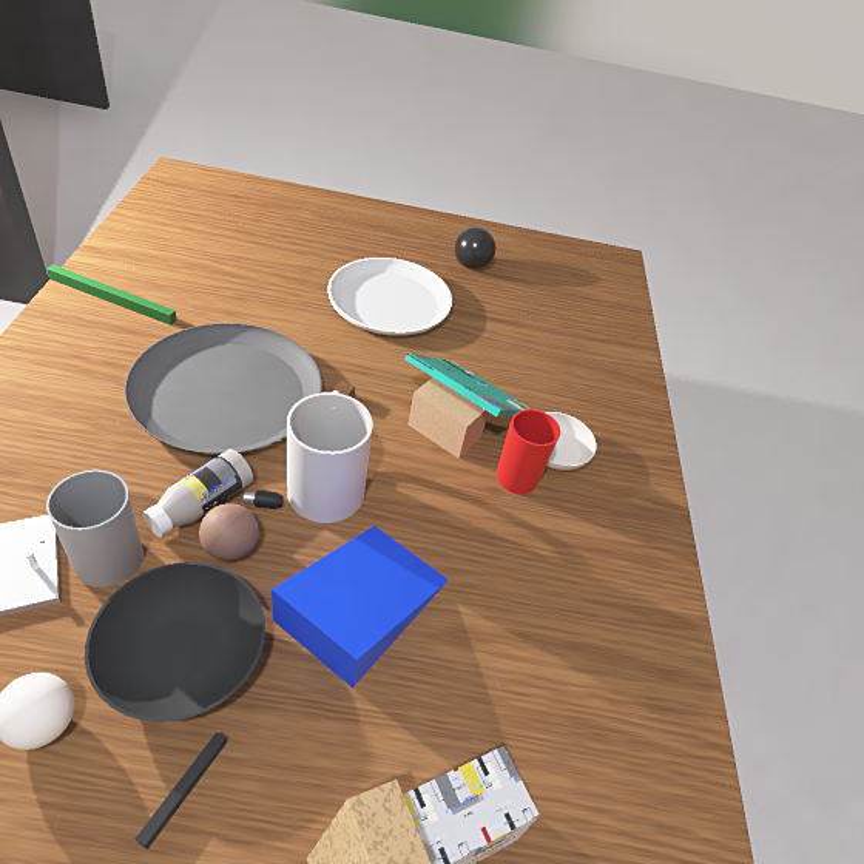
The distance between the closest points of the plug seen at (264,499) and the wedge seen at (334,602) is 86 mm.
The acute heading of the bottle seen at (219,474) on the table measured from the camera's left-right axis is 51°.
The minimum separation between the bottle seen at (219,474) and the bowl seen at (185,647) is 50 mm.
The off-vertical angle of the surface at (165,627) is 88°.
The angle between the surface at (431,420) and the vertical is 0°.
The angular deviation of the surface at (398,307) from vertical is 90°.
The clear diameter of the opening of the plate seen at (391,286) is 176 mm.
